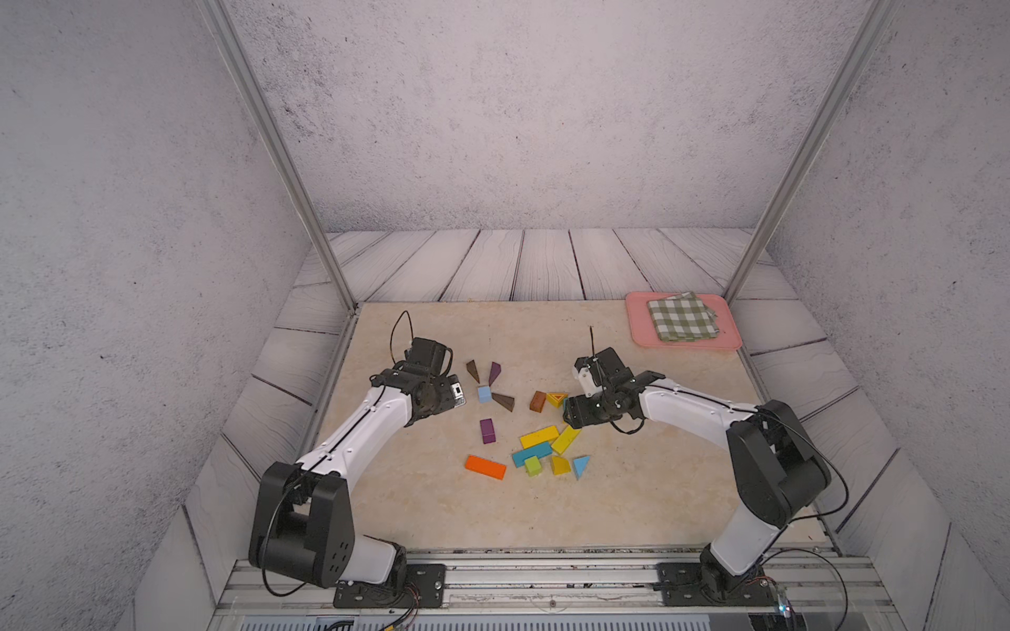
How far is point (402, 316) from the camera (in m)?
0.755
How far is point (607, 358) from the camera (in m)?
0.749
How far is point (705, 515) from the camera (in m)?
0.837
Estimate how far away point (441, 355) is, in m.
0.728
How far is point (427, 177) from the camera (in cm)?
97.0
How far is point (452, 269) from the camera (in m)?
1.184
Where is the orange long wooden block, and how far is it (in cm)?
(474, 464), 91.3 cm
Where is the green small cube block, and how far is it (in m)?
(533, 465), 0.884 m
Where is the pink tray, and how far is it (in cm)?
(640, 317), 119.8 cm
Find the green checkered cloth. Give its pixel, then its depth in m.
(680, 316), 1.180 m
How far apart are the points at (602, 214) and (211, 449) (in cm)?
98.8
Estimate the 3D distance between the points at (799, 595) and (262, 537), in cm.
90.8
